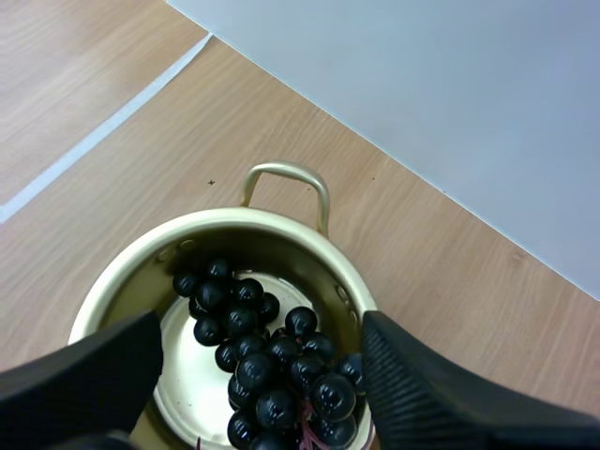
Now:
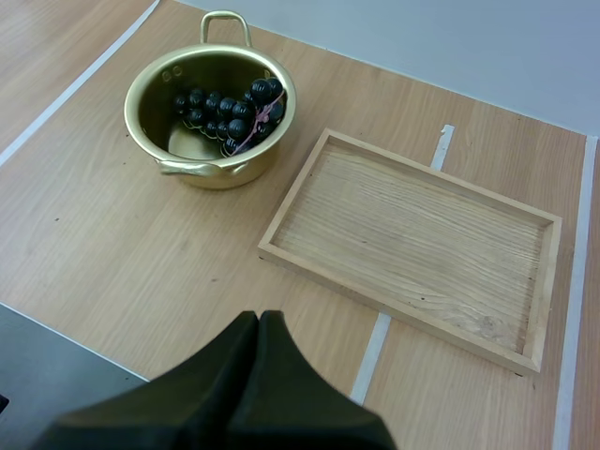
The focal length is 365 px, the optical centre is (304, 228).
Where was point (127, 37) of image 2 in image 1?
[144, 102]
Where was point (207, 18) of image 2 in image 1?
[257, 171]
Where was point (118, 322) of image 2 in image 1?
out of view
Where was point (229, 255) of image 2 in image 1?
out of view
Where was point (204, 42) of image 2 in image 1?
[245, 206]
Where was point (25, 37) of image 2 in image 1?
out of view
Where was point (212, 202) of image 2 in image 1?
out of view
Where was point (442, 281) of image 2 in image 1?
out of view
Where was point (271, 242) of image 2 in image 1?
out of view
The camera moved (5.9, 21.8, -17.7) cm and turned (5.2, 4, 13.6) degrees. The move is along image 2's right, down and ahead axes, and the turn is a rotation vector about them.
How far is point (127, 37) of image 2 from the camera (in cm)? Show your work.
Match in image 1: (144, 102)
Lens distortion: small
Without the rotation = (144, 102) rotated by (-5.2, -4, -13.6) degrees = (95, 178)
Disparity in y = 178 - 37 = 141 px
Pixels from centre = 178 - 228 = -50 px
Depth = (focal length * move down - pixels from centre * move ahead) / disparity = (365 * 21.8 - (-50) * (-17.7)) / 141 = (7957 - 885) / 141 = 7072 / 141 = 50.2 cm
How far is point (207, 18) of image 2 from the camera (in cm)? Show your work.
Match in image 1: (257, 171)
Lens distortion: small
Without the rotation = (257, 171) rotated by (-5.2, -4, -13.6) degrees = (223, 219)
Disparity in y = 219 - 18 = 201 px
Pixels from centre = 219 - 228 = -9 px
Depth = (focal length * move down - pixels from centre * move ahead) / disparity = (365 * 21.8 - (-9) * (-17.7)) / 201 = (7957 - 159.3) / 201 = 7797.7 / 201 = 38.8 cm
